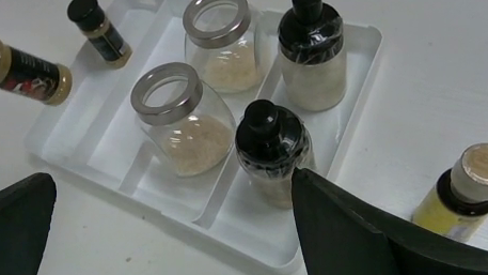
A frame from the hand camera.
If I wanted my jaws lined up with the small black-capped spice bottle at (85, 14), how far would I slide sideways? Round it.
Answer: left: 11 cm
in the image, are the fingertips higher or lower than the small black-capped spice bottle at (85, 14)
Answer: lower
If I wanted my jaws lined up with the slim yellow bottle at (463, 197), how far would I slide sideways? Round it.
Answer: right: 19 cm
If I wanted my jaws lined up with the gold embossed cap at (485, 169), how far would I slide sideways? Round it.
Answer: right: 18 cm
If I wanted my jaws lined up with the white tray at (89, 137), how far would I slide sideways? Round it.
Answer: left: 11 cm
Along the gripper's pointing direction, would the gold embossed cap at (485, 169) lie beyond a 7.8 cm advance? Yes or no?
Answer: no
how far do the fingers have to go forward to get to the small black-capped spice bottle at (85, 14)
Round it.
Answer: 33 cm
